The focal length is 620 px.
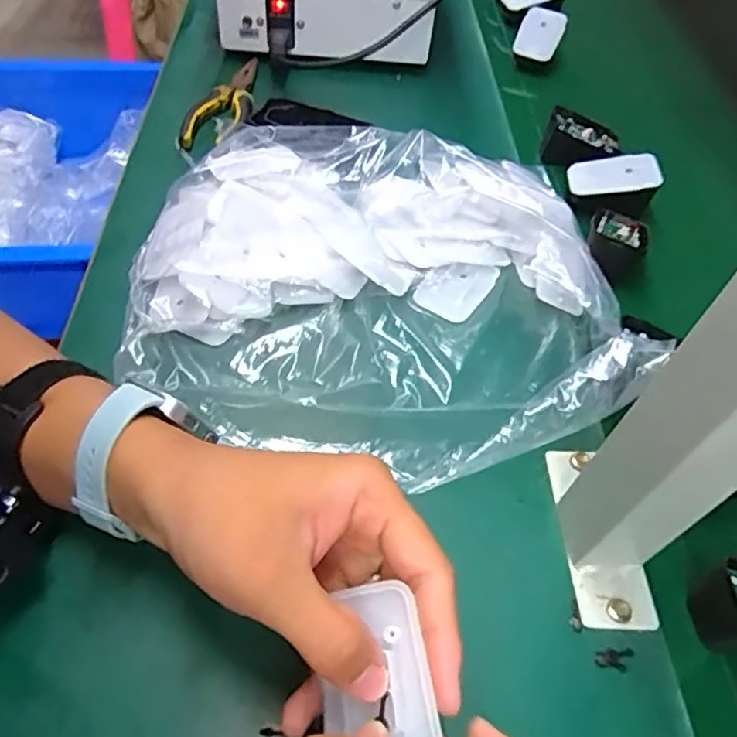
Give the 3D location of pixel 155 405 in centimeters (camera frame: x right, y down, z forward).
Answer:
(-9.6, 1.7, 27.4)

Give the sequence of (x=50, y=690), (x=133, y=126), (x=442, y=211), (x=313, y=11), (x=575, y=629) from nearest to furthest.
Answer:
(x=50, y=690) < (x=575, y=629) < (x=442, y=211) < (x=313, y=11) < (x=133, y=126)

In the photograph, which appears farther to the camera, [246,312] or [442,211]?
[442,211]

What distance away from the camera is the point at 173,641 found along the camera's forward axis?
298 mm

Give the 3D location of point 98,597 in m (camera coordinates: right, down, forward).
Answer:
(-0.134, 0.113, 0.303)

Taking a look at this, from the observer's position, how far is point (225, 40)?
0.612 meters

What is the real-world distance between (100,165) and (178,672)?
0.612 metres

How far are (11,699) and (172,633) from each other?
0.240 ft

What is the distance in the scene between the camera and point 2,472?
0.959 feet

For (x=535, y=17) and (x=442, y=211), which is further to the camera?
(x=535, y=17)

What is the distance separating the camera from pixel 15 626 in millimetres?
291

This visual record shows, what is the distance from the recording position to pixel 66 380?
0.967 feet

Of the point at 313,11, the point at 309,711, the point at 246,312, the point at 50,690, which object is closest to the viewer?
the point at 309,711

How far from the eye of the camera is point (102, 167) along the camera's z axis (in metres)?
0.711

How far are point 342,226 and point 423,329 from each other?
0.323 ft

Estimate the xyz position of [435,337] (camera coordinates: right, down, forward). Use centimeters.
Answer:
(4.5, -2.1, 42.2)

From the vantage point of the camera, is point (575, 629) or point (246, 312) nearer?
point (575, 629)

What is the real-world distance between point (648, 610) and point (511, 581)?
0.223 ft

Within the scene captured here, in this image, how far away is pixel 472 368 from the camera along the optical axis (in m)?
0.410

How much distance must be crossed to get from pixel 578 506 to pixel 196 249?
0.280 metres

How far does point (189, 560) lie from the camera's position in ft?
0.731

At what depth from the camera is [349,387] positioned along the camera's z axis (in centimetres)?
38.8

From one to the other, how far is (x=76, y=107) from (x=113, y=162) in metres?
0.227
